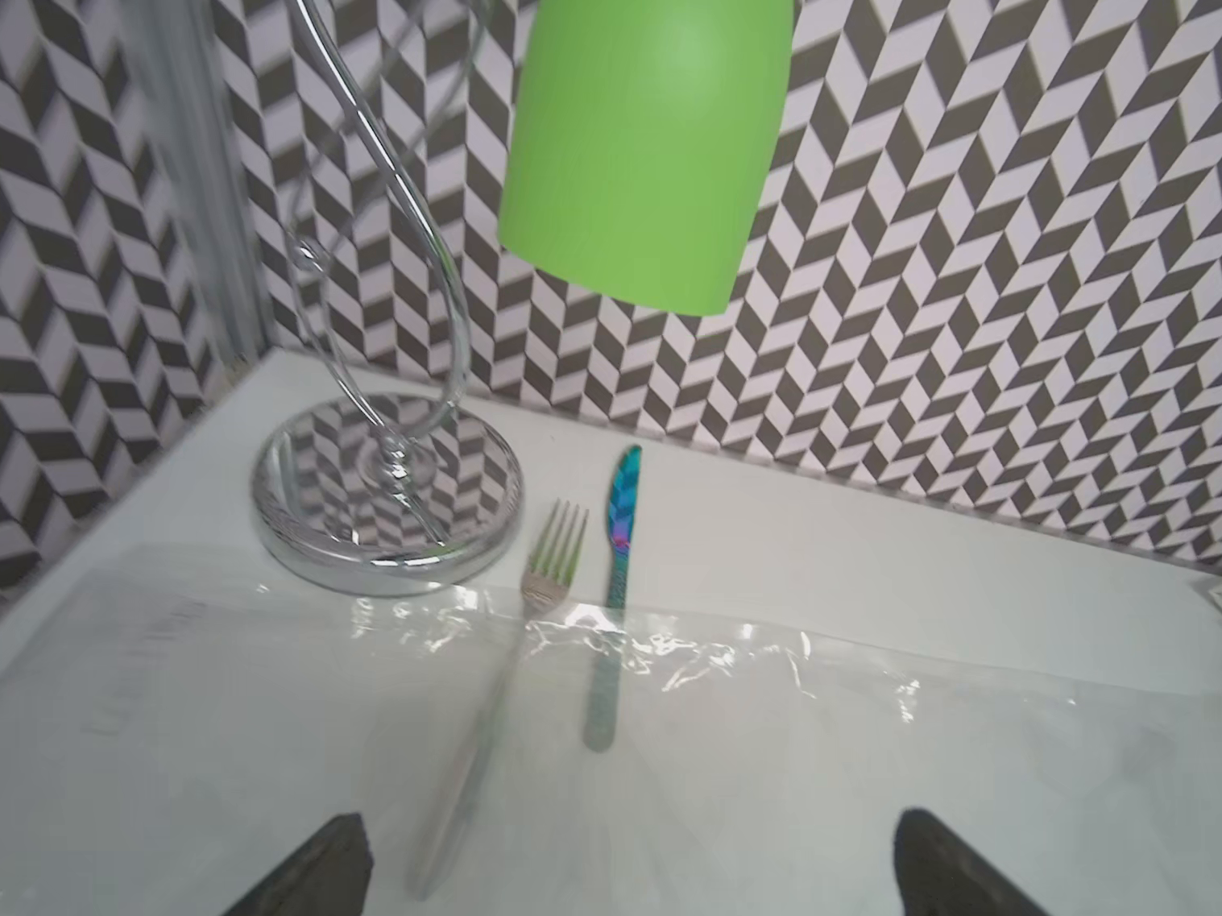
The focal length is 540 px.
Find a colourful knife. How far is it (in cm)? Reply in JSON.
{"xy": [623, 485], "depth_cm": 39.7}
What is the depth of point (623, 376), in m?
0.441
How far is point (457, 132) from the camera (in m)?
0.337
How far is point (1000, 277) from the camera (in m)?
0.371
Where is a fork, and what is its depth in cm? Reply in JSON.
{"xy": [553, 558], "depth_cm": 34.5}
